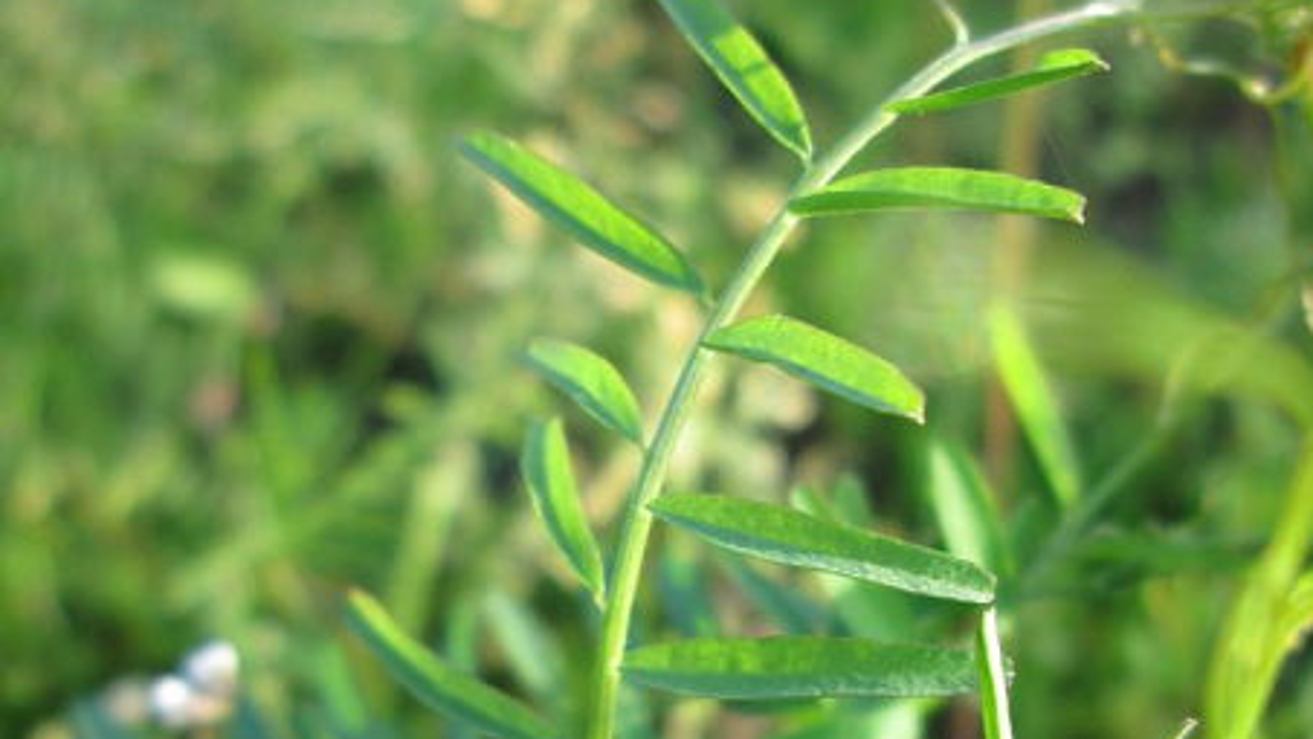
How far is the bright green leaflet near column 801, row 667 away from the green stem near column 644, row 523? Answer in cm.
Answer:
1 centimetre
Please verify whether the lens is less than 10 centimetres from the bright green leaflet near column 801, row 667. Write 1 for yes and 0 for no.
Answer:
0
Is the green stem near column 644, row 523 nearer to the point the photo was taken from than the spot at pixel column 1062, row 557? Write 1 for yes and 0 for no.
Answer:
1
